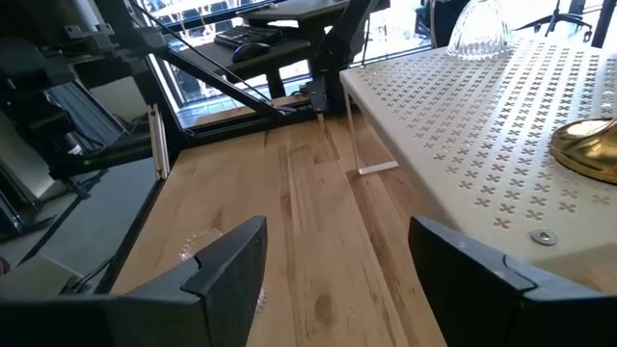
Before approaching the gold holder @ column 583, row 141, the arm must first move 138 mm to the right and 12 mm up.
Moving straight along its axis, the tool tip reaches the level of the gold holder after 70 mm.
